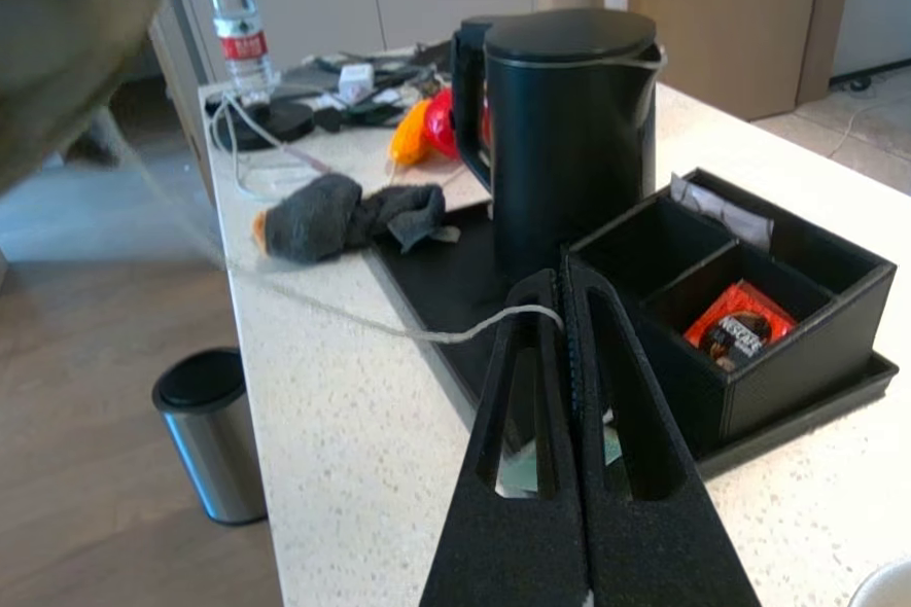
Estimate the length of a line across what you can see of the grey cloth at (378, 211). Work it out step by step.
Actual span ≈ 16.3 cm
Opposite edges: (265, 223), (445, 205)
Apparent span = √((445 - 265)² + (223 - 205)²) = 181 px
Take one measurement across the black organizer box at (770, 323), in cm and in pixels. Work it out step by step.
Actual span ≈ 13.7 cm
Opposite edges: (702, 216), (819, 399)
Apparent span = √((819 - 702)² + (399 - 216)²) = 217 px
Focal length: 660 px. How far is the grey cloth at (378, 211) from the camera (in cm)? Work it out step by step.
Distance = focal length · actual span / apparent span = 660 · 16.3 / 181 = 59.4 cm
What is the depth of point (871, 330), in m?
0.380
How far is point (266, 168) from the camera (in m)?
0.783
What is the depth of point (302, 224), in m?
0.587
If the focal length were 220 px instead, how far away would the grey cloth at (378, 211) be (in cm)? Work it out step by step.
Distance = focal length · actual span / apparent span = 220 · 16.3 / 181 = 19.8 cm
